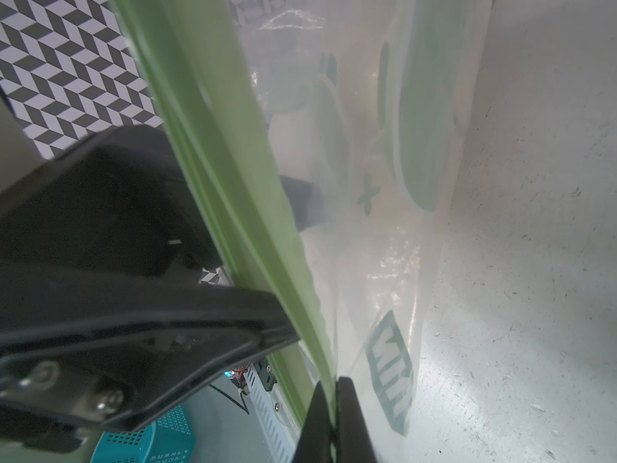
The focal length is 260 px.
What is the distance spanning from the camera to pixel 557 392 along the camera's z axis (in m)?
0.15

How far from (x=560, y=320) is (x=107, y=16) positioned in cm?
70.3

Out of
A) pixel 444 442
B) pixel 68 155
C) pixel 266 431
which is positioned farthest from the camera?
pixel 266 431

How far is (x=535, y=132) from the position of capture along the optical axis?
0.618 feet

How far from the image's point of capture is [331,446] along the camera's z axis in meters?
0.06

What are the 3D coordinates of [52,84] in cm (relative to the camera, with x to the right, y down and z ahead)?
(-43.2, -23.1, 44.7)

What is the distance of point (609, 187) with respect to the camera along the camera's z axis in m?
0.15

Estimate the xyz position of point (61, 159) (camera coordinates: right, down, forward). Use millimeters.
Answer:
(-82, -22, 87)

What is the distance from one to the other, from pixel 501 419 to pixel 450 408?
1.25 inches

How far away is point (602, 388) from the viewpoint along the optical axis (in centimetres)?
13.6

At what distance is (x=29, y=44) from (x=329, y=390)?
0.65 metres

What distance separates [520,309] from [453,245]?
60mm

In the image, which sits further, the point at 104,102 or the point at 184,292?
the point at 104,102

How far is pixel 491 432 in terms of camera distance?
166 millimetres

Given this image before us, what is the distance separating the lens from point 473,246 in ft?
0.66

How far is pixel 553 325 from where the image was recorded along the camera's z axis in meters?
0.16

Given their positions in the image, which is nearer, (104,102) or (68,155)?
(68,155)

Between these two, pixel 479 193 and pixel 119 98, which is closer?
pixel 479 193

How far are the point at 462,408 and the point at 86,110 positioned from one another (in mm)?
671

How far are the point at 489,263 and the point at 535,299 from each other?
0.03 meters

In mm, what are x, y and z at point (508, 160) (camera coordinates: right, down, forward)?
(152, -50, 197)

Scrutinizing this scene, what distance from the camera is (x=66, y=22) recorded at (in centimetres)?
43.5

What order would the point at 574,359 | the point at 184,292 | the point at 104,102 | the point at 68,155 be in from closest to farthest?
the point at 184,292, the point at 68,155, the point at 574,359, the point at 104,102
